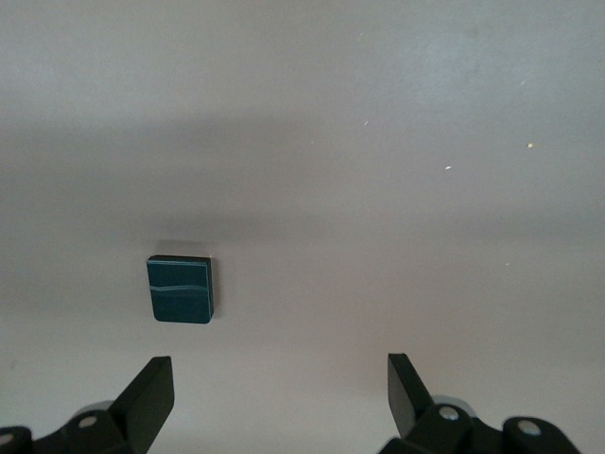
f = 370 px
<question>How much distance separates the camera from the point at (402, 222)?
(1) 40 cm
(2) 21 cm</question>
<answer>(1)</answer>
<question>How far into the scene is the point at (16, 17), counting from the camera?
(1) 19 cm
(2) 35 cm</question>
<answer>(2)</answer>
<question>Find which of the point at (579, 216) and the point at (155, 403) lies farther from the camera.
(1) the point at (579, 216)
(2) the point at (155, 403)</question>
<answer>(1)</answer>
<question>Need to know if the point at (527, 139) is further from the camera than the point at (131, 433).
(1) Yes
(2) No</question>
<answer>(1)</answer>
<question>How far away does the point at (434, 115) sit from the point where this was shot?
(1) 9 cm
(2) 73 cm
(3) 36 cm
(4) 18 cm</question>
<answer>(3)</answer>
